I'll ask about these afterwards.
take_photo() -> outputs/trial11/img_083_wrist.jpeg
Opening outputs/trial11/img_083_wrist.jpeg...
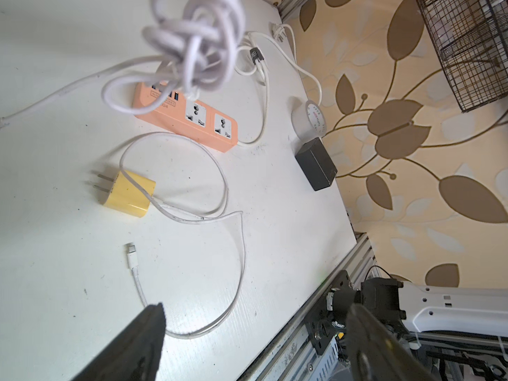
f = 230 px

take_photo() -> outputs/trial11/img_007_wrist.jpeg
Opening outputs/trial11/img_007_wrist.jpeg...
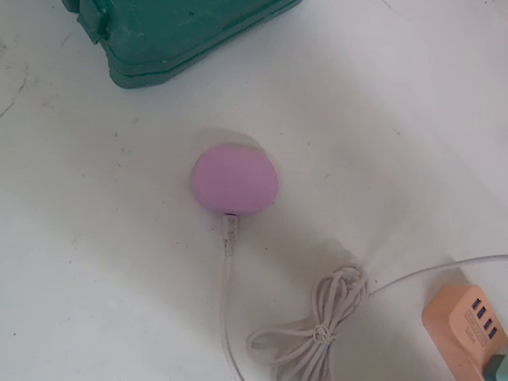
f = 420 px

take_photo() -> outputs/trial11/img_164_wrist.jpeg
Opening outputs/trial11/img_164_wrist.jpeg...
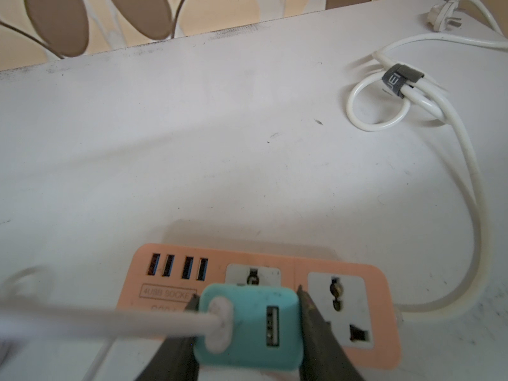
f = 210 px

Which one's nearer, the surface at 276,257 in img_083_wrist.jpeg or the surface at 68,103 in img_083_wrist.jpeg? the surface at 68,103 in img_083_wrist.jpeg
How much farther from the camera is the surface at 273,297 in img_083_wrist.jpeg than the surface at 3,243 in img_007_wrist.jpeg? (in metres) 0.15 m
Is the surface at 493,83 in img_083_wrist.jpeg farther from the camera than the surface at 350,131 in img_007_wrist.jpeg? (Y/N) Y
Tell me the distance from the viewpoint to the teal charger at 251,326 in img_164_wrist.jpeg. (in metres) 0.08 m
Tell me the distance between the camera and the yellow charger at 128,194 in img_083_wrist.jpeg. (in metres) 0.26 m
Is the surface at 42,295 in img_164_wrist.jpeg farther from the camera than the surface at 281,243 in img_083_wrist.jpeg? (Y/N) N
